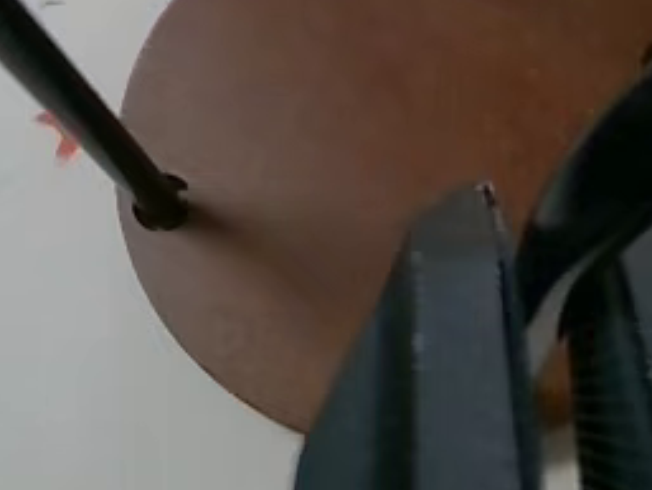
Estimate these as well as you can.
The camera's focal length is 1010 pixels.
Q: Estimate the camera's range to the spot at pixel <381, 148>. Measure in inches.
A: 7.1 inches
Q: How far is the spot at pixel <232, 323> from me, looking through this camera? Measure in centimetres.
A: 17.5 centimetres
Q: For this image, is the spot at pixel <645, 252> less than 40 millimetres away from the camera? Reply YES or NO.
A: NO
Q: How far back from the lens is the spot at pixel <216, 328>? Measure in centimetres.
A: 17.5 centimetres
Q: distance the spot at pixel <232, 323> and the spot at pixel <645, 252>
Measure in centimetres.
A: 10.8 centimetres
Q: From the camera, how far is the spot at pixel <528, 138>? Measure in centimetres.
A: 17.7 centimetres
